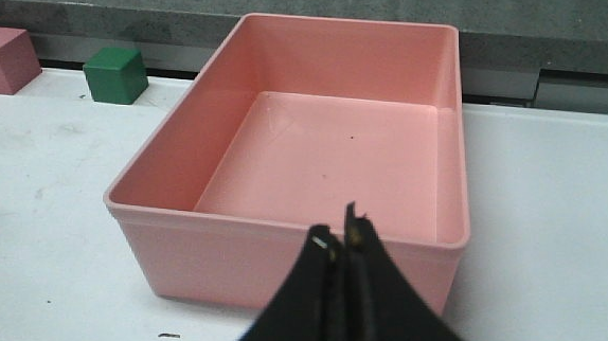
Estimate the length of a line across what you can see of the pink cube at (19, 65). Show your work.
Real size ≈ 7.4 cm
Edges: (19, 29), (19, 89)
Apparent size = 89 - 29 = 60 px
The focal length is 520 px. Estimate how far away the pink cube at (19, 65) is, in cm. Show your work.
Depth = focal length · real size / apparent size = 520 · 7.4 / 60 = 64.1 cm
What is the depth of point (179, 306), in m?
0.396
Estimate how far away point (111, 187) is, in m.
0.354
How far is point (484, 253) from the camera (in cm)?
43.8
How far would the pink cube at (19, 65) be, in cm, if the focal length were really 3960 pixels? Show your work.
Depth = focal length · real size / apparent size = 3960 · 7.4 / 60 = 488.4 cm
